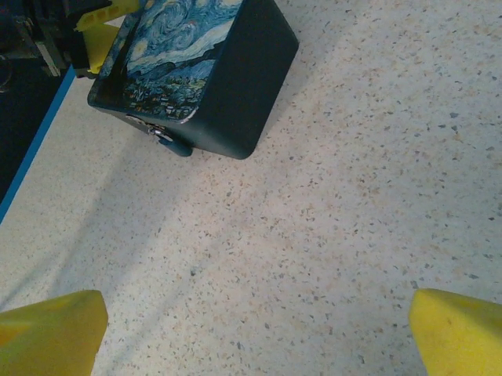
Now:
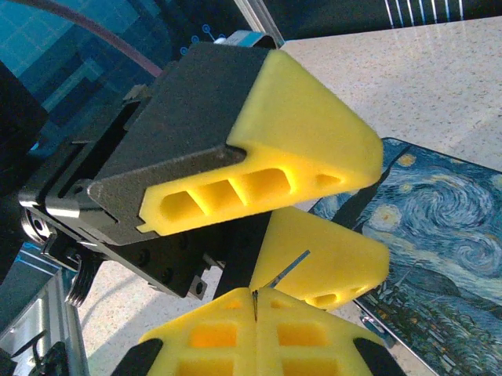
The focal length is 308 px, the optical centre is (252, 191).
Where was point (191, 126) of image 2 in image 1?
moved
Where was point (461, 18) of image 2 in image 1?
out of view
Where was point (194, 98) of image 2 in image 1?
moved
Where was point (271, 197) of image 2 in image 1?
moved
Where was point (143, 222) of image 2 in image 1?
moved
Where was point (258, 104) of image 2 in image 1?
moved
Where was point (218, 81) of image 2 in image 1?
moved
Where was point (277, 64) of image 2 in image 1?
moved
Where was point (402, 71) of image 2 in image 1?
out of view
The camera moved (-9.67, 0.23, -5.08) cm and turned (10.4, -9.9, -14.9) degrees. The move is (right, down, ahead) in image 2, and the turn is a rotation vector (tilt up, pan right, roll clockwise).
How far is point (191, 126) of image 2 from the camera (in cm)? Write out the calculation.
Match in image 1: it moved, so can't triangulate
Depth by eye ≈ 6.9 cm
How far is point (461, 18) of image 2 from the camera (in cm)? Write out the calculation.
Match in image 1: out of view, so can't triangulate
Depth by eye ≈ 43.8 cm
